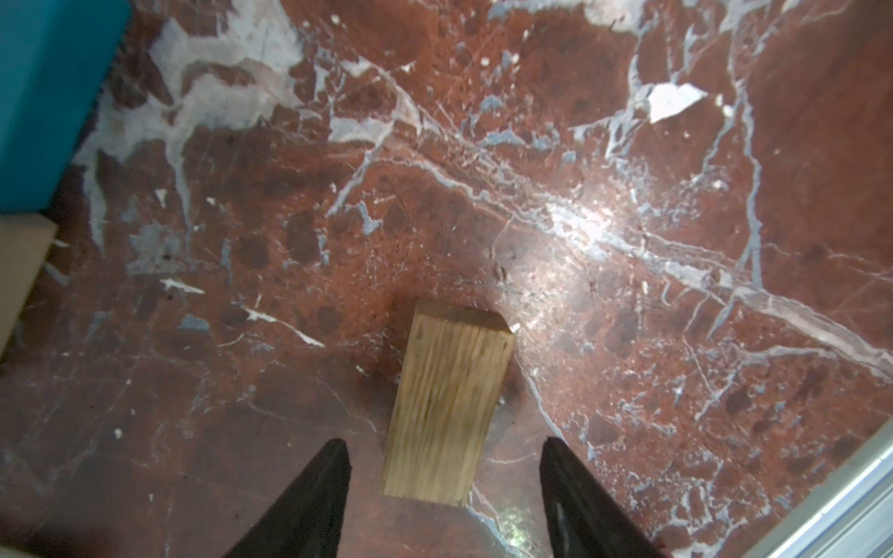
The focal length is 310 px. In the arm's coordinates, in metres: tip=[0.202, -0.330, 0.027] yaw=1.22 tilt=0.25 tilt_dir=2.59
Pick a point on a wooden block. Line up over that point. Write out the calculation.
Wooden block: pixel (447, 406)
Where the gripper would land: (444, 447)
Offset right in the picture ≈ 0.001 m
Offset up in the picture ≈ 0.014 m
Picture right, in the arm's axes = (cos(yaw), sin(yaw)) = (cos(1.22), sin(1.22)) = (0.344, 0.939)
Picture up, in the arm's axes = (-sin(yaw), cos(yaw)) = (-0.939, 0.344)
Move = offset right × picture right + offset up × picture up = 0.001 × (0.344, 0.939) + 0.014 × (-0.939, 0.344) = (-0.013, 0.006) m
Target = tip + move = (0.202, -0.330) + (-0.013, 0.006) = (0.189, -0.324) m
Length of the move = √((-0.013)² + 0.006²) = 0.014 m
Lined up before moving (within 0.02 m)? 0.014 < 0.02, so yes
